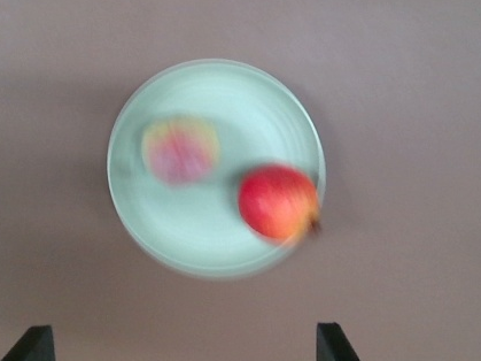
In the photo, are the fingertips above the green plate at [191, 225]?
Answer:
no
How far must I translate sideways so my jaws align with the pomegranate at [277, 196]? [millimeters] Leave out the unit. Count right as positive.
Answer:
72
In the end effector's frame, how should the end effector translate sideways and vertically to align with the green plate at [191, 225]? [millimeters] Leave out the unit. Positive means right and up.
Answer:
[-13, -41]
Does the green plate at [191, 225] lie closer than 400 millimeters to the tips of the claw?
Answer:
yes
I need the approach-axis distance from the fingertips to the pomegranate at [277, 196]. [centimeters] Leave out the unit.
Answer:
26.2
